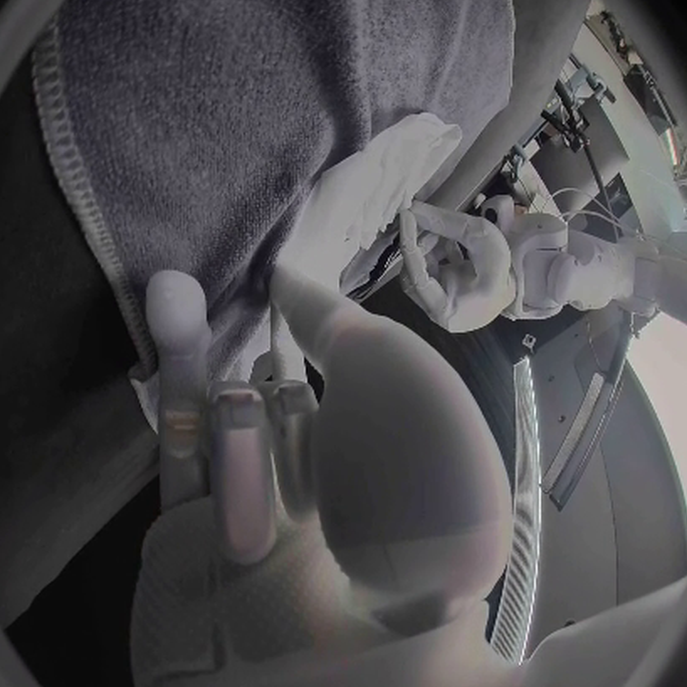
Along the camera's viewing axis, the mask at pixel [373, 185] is 0.14 m out.
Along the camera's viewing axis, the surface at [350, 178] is 0.11 m out.
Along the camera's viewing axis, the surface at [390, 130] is 0.10 m out.
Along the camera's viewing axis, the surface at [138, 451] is 0.14 m out.
